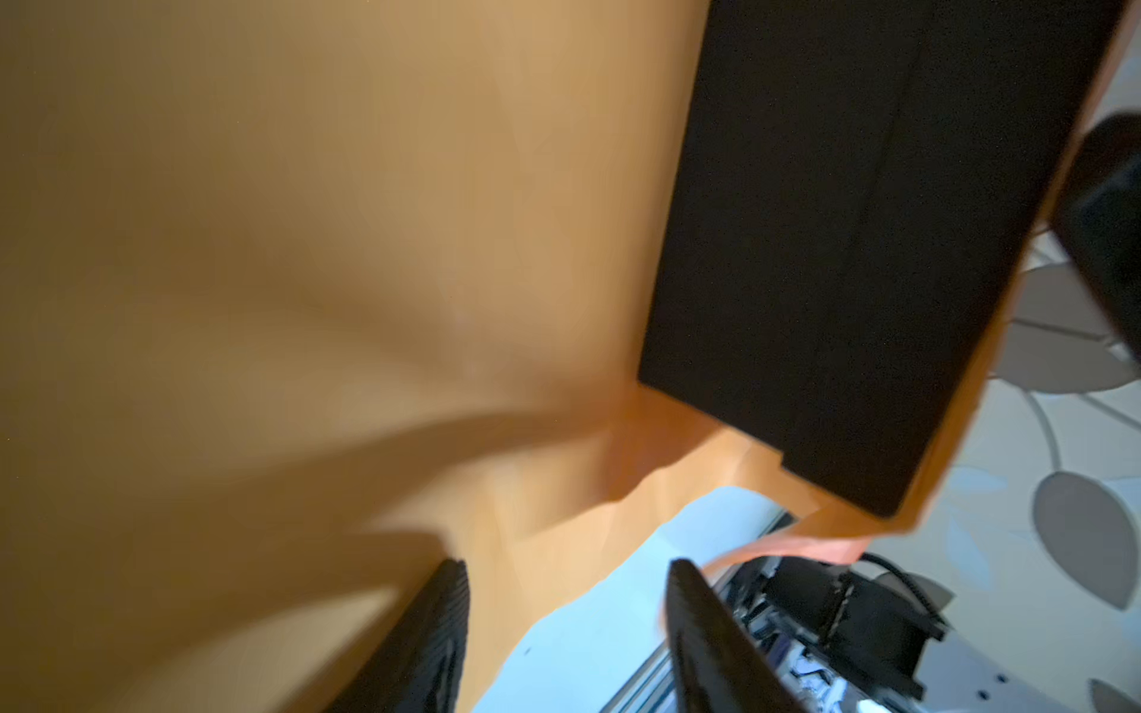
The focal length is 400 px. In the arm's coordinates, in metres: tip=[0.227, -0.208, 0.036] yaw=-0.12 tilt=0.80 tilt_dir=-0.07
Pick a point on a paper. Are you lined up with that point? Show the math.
Paper: at (309, 246)
Where the gripper would land, going straight down: (502, 525)
Gap right in the picture: about -0.030 m
Gap up in the picture: about 0.074 m
Picture right, in the arm's axes = (cos(yaw), sin(yaw)) = (cos(-0.12), sin(-0.12)) = (0.993, -0.120)
Picture up, in the arm's axes = (-sin(yaw), cos(yaw)) = (0.120, 0.993)
Move = gap right * picture right + gap up * picture up = -0.030 * (0.993, -0.120) + 0.074 * (0.120, 0.993) = (-0.021, 0.077) m
New position = tip + move = (0.227, -0.208) + (-0.021, 0.077) = (0.206, -0.131) m
Length of the move = sqrt((-0.021)^2 + 0.077^2) = 0.080 m
Lined up (within 0.02 m)? 0.080 >= 0.02, so no
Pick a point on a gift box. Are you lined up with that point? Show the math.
Gift box: at (833, 246)
Where the gripper would land, going straight down: (502, 525)
Gap right in the picture: about 0.064 m
Gap up in the picture: about 0.068 m
Picture right, in the arm's axes = (cos(yaw), sin(yaw)) = (cos(-0.12), sin(-0.12)) = (0.993, -0.120)
Picture up, in the arm's axes = (-sin(yaw), cos(yaw)) = (0.120, 0.993)
Move = gap right * picture right + gap up * picture up = 0.064 * (0.993, -0.120) + 0.068 * (0.120, 0.993) = (0.072, 0.060) m
New position = tip + move = (0.227, -0.208) + (0.072, 0.060) = (0.299, -0.148) m
Length of the move = sqrt(0.072^2 + 0.060^2) = 0.094 m
Lined up (within 0.02 m)? 0.094 >= 0.02, so no
